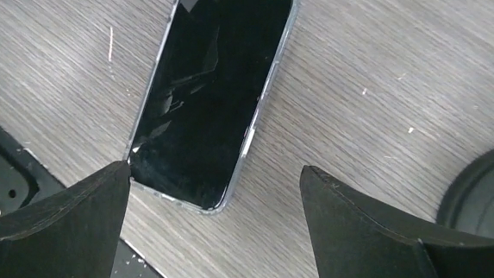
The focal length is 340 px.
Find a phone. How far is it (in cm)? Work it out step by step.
Location: (232, 18)
Edge pixels: (154, 65), (262, 103)
Size in pixels = √((262 - 154)² + (103 - 65)²) = 114 px
Real size ≈ 7.4 cm
Distance from the camera = focal length · real size / size in pixels = 340 · 7.4 / 114 = 22.1 cm
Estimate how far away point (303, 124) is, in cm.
20.8
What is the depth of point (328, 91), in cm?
20.5
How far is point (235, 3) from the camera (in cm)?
20.8
